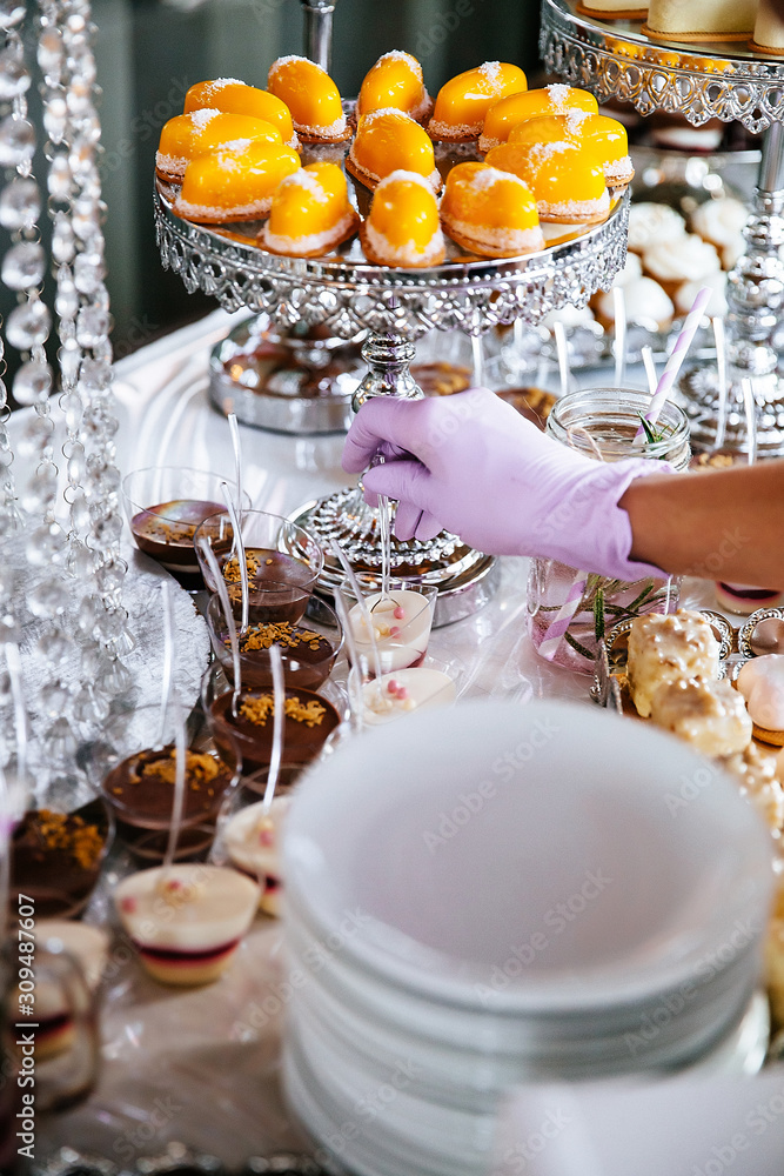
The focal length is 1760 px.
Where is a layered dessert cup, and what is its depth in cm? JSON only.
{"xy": [186, 920], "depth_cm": 79.0}
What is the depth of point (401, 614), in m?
0.982
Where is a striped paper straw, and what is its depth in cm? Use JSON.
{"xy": [676, 359], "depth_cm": 102.2}
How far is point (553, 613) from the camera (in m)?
1.030
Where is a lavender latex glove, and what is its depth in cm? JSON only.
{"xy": [496, 482], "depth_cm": 96.2}
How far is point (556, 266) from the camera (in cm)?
97.6
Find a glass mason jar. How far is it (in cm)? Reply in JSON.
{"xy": [603, 593], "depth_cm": 101.8}
